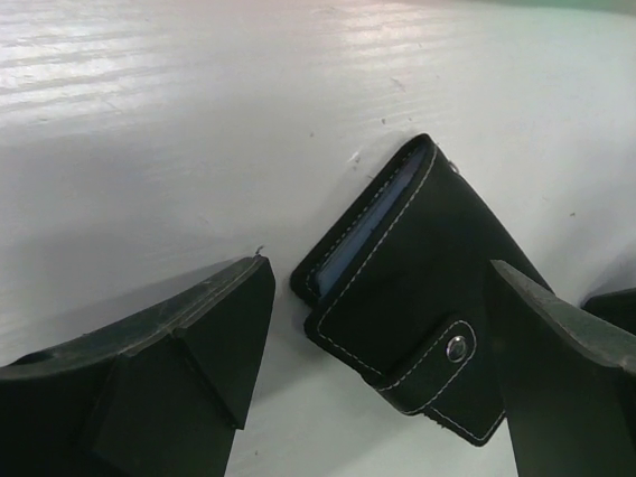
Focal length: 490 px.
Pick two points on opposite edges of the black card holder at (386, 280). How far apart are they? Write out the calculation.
Actual size ≈ 7.8 cm
Edge pixels: (367, 382), (503, 226)
Size in the image = √((503 − 367)² + (382 − 226)²) = 207 px
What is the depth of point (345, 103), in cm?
16.3
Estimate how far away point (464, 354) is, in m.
0.178
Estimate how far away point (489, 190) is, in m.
0.206
